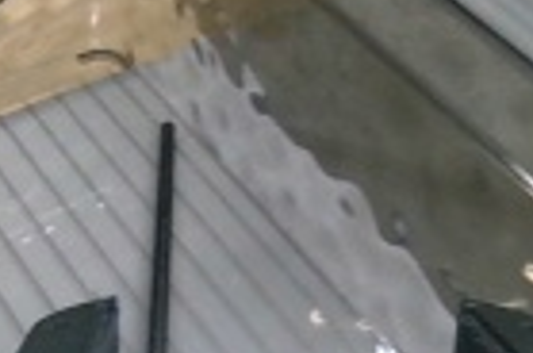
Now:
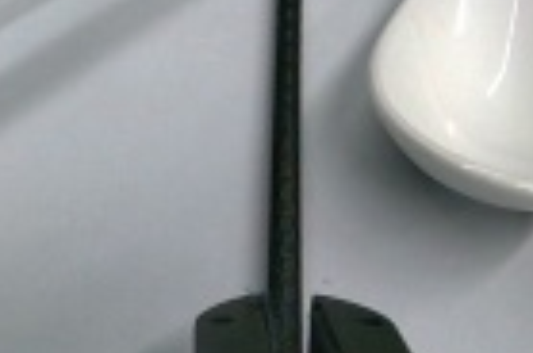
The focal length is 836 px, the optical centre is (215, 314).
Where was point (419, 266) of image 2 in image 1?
out of view
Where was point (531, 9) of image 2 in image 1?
out of view
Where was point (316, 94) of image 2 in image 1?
out of view
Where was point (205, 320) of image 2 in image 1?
on the gripper
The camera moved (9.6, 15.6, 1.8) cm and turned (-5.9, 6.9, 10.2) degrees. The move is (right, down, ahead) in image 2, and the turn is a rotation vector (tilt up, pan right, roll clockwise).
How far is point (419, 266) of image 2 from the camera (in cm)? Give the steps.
Same point in image 1: out of view, so can't triangulate
Depth by eye ≈ 13.0 cm
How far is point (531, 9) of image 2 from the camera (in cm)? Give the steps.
Same point in image 1: out of view, so can't triangulate
Depth by eye ≈ 14.5 cm
